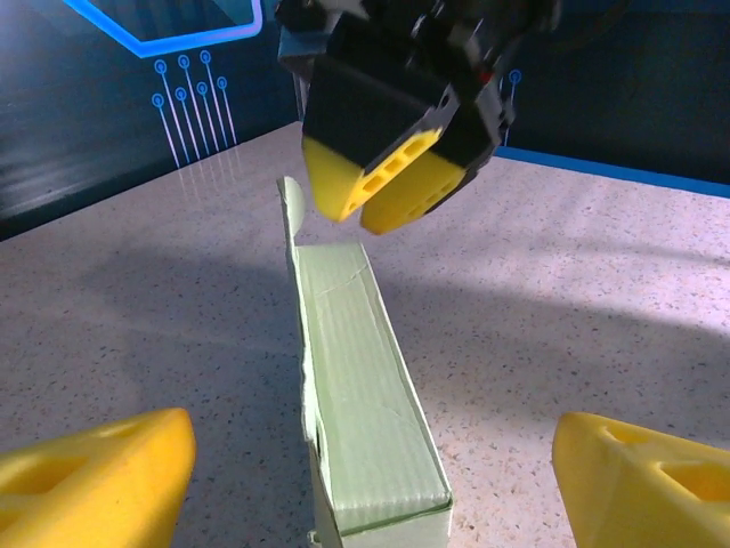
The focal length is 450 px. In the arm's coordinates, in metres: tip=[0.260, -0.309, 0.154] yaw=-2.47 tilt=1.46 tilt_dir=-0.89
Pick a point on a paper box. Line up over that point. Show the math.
Paper box: at (379, 478)
Where the gripper would land: (375, 535)
Error right in the picture ~ 0.001 m
Error up in the picture ~ 0.014 m
Picture right, in the arm's axes = (cos(yaw), sin(yaw)) = (cos(-2.47), sin(-2.47)) = (-0.783, -0.622)
Picture up, in the arm's axes = (-sin(yaw), cos(yaw)) = (0.622, -0.783)
Move = error right * picture right + error up * picture up = 0.001 * (-0.783, -0.622) + 0.014 * (0.622, -0.783) = (0.008, -0.012) m
New position = tip + move = (0.260, -0.309) + (0.008, -0.012) = (0.268, -0.321) m
Distance to move = sqrt(0.008**2 + (-0.012)**2) = 0.014 m
Lined up before the move (within 0.02 m)? 0.014 < 0.02, so yes
